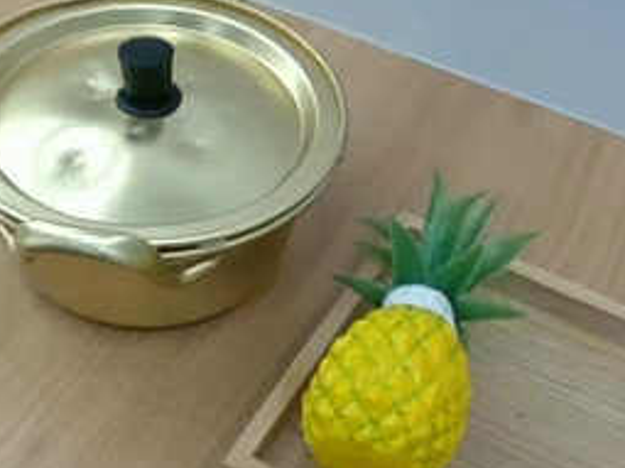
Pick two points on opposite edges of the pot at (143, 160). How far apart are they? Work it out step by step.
True size ~ 16.5 cm
Edge pixels: (65, 0), (254, 293)
Apparent size = sqrt((254 - 65)**2 + (293 - 0)**2) = 349 px
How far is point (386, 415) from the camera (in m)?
0.323
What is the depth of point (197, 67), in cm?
42.0
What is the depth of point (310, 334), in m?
0.423
